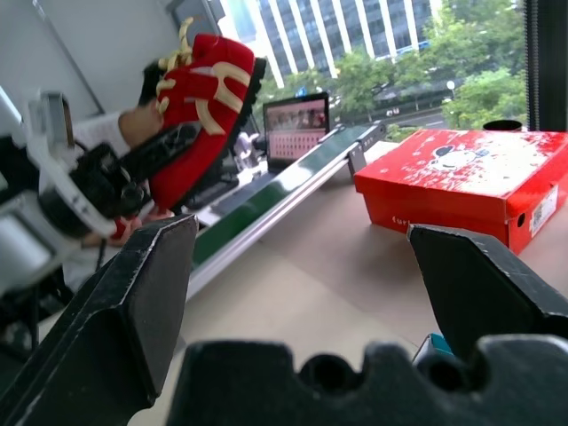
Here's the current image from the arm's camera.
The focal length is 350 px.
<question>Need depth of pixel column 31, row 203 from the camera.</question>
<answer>Roughly 25.1 centimetres.</answer>
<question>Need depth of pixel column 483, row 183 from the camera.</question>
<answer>Roughly 32.8 centimetres.</answer>
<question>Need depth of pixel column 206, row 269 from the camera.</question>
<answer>Roughly 42.9 centimetres.</answer>
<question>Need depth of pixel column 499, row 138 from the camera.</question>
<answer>Roughly 39.3 centimetres.</answer>
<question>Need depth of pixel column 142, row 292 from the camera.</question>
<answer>Roughly 6.3 centimetres.</answer>
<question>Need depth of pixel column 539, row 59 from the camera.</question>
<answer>Roughly 65.7 centimetres.</answer>
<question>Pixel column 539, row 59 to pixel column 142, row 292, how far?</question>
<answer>My estimate is 84.4 centimetres.</answer>
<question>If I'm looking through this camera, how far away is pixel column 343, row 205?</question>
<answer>The depth is 56.6 centimetres.</answer>
